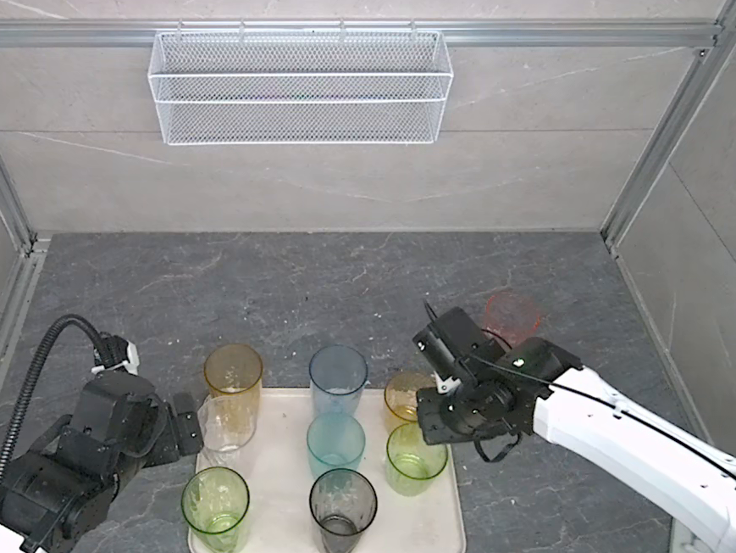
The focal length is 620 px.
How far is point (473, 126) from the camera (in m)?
1.074
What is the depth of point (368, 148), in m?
1.118
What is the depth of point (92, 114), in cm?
106.3
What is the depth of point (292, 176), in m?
1.172
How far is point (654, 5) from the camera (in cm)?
92.6
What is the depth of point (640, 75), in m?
1.012
